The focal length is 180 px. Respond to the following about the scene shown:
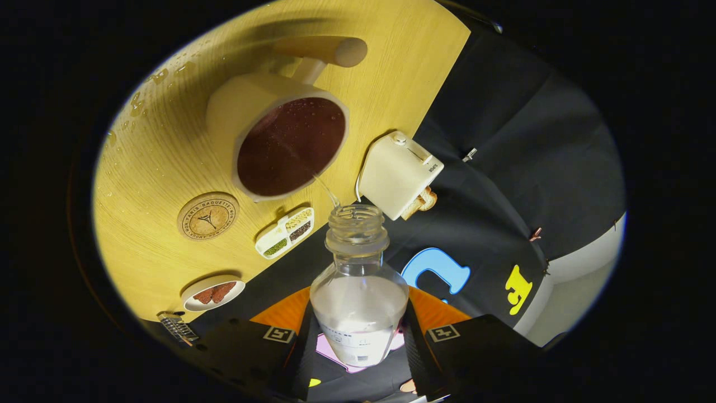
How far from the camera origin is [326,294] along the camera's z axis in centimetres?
9.2

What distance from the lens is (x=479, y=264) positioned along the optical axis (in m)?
0.710

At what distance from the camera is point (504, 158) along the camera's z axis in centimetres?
72.0

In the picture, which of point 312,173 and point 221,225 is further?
point 221,225

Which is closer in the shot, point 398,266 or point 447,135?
point 398,266

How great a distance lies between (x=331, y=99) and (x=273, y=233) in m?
0.313

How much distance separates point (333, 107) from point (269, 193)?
70 millimetres

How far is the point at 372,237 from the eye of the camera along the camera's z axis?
0.284 feet

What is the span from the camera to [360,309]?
8.3 cm

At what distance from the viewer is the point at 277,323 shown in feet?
0.238

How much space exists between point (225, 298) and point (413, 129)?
0.771 meters

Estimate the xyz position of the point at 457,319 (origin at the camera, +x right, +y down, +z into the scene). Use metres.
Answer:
(0.051, 0.069, 0.071)

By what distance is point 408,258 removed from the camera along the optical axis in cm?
67.0

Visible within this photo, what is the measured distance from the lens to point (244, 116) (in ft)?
0.179

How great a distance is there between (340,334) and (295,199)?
0.308m

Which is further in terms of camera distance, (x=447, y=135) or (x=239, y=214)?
(x=447, y=135)

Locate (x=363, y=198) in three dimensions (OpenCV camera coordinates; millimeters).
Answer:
(3, -45, 718)

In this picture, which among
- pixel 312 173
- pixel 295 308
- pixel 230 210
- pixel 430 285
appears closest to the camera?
pixel 295 308

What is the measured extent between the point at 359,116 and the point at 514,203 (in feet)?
3.554

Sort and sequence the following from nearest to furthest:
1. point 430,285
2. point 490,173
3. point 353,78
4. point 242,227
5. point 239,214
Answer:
point 353,78, point 239,214, point 242,227, point 430,285, point 490,173

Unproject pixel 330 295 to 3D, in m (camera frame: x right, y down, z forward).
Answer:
(-0.018, 0.055, 0.090)

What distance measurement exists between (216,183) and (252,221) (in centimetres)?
13.4

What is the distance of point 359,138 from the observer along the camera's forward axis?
1.114ft
